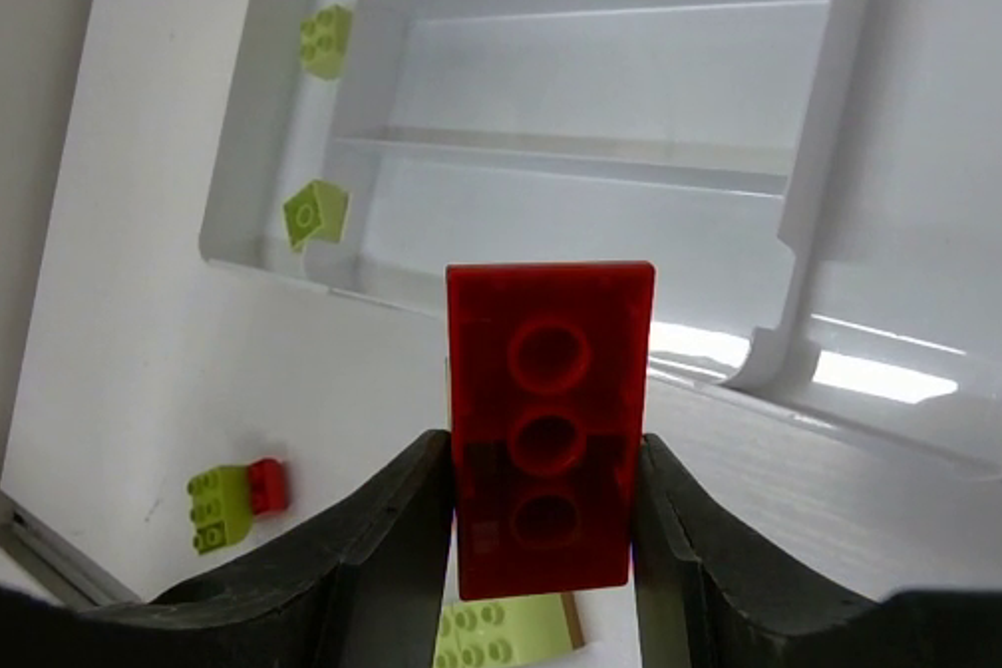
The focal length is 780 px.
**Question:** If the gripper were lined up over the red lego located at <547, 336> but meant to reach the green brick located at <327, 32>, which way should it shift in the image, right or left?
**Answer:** left

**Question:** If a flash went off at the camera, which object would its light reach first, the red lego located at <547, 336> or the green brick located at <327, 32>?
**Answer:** the red lego

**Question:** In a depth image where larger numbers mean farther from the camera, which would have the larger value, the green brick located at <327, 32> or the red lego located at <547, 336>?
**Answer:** the green brick

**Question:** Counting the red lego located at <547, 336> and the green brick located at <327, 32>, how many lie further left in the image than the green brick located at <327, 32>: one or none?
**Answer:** none

